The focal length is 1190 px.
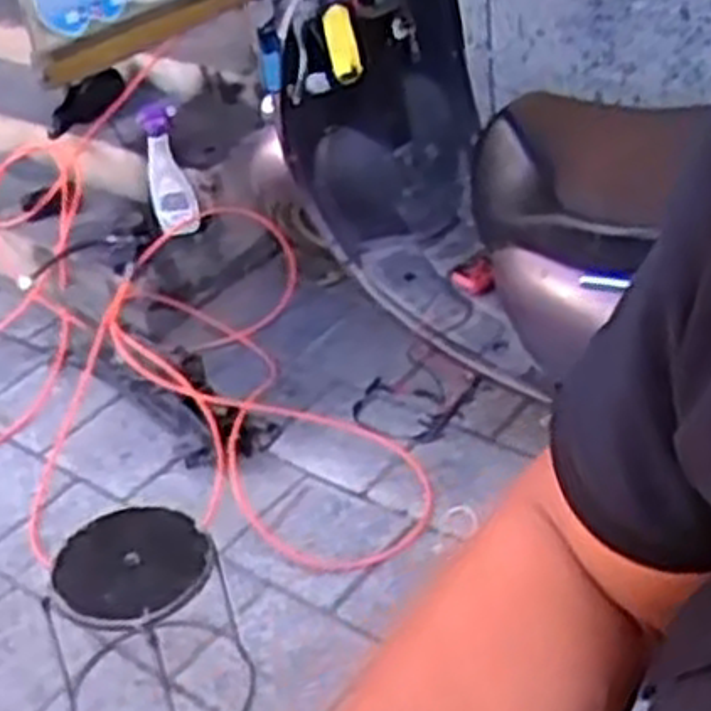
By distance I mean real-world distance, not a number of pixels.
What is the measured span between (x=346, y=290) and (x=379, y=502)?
661mm

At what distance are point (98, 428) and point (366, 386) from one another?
53.7 cm

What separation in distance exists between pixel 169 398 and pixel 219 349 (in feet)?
0.89

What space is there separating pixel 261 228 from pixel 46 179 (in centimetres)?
52.2

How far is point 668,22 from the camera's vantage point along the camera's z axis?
7.428 feet

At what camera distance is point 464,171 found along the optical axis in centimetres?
232.2

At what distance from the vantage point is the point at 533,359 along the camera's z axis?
6.124ft

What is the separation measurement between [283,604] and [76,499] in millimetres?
511

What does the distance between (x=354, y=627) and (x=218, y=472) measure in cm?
42.7

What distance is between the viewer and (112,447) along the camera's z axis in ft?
7.54

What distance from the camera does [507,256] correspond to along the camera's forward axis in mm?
1771

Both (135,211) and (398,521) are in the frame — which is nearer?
(398,521)

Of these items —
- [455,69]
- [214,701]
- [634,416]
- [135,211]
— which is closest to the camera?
[634,416]

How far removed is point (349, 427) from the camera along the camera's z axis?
2253 mm

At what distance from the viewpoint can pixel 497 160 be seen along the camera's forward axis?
5.685 ft

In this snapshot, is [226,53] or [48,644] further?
[226,53]

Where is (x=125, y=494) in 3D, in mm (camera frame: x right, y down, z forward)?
(-437, 264, 2244)

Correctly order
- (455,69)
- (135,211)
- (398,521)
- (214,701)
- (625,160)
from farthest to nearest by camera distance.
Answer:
(135,211) → (455,69) → (398,521) → (214,701) → (625,160)

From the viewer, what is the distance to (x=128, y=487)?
224.1cm

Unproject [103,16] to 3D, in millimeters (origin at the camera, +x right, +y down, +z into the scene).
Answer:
(-576, -777, 2678)

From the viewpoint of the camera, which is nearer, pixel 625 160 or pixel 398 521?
pixel 625 160

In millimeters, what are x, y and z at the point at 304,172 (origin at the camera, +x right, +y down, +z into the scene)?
(-95, -339, 2189)

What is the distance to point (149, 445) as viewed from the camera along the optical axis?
2.29 meters
